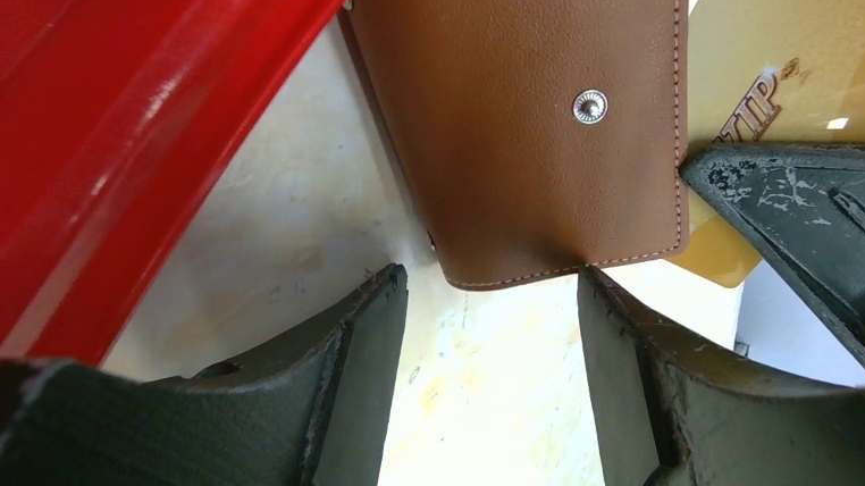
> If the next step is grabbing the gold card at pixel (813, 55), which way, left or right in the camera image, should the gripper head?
right
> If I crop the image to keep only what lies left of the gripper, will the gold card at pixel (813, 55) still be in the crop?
no
